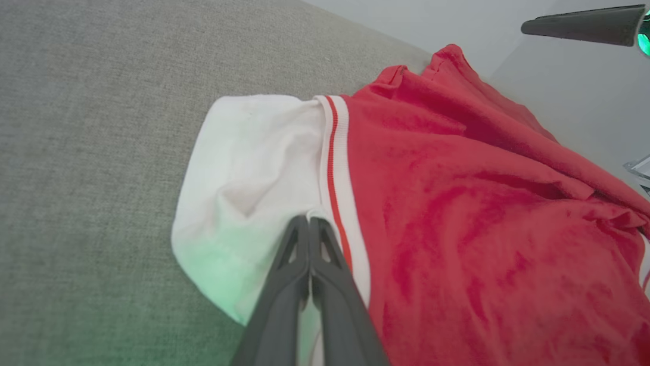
Is the surface at (398, 280) at less than 300 mm from the camera?
Answer: Yes
Now determine: the surface at (298, 116) or the surface at (23, 205), which is farther from the camera? Reply in plain English.
Answer: The surface at (298, 116).
What's the depth to the surface at (35, 202)? Reply in plain English.
Answer: The camera is 98 mm from the surface at (35, 202).
What is the distance between the camera and the surface at (196, 0)? Reply in plain English.
Answer: Its depth is about 217 mm.
does the camera sit more than 73 mm from the surface at (559, 281)
Answer: Yes
